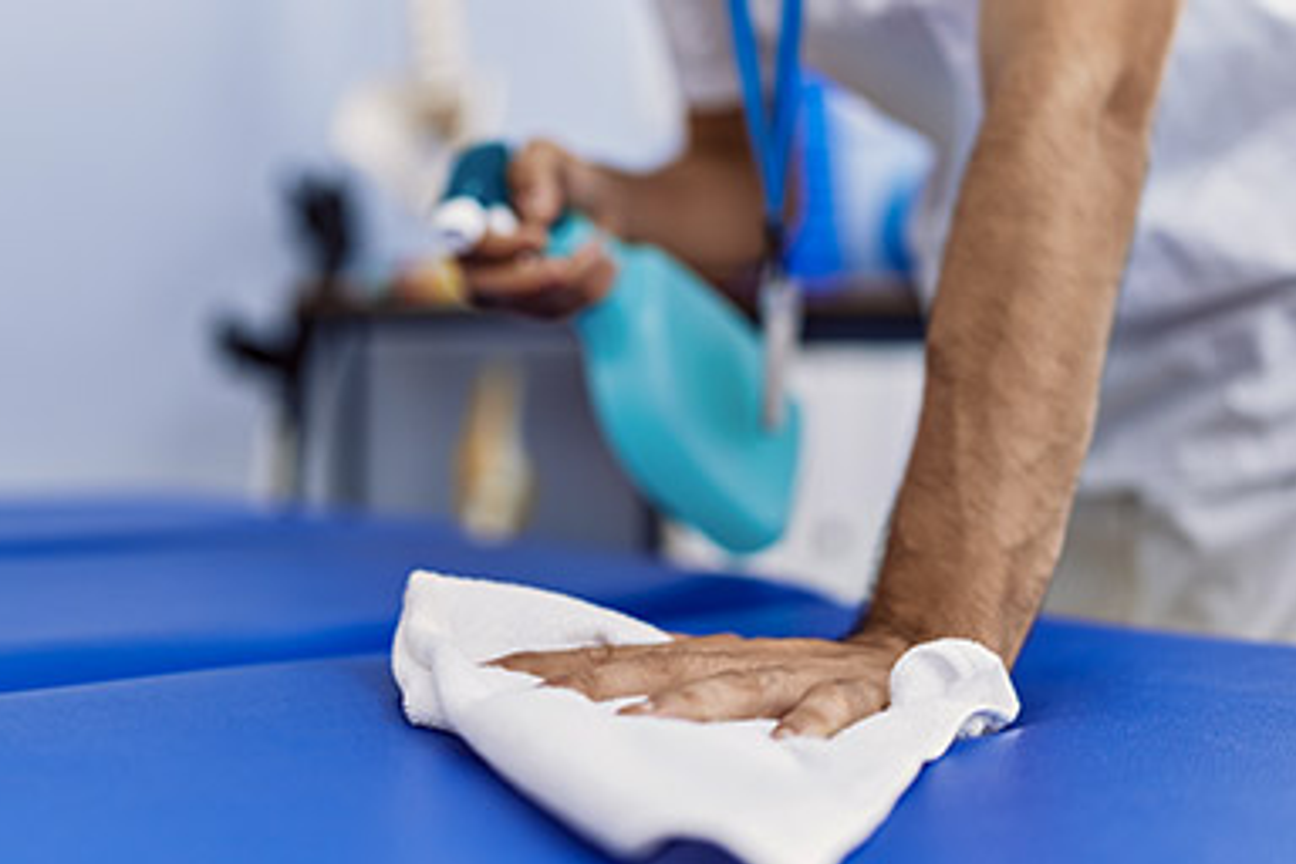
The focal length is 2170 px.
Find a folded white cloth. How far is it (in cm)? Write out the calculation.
Pixel: (669, 754)
Endpoints: (393, 673), (1000, 727)
Span in pixels = √((1000 − 393)² + (727 − 673)²) = 609 px
Real span ≈ 27.0 cm
Distance = focal length × real span / span in pixels = 2170 × 27.0 / 609 = 96.2 cm
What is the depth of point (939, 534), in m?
1.23
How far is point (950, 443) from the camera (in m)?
1.25
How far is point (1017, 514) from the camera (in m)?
1.22
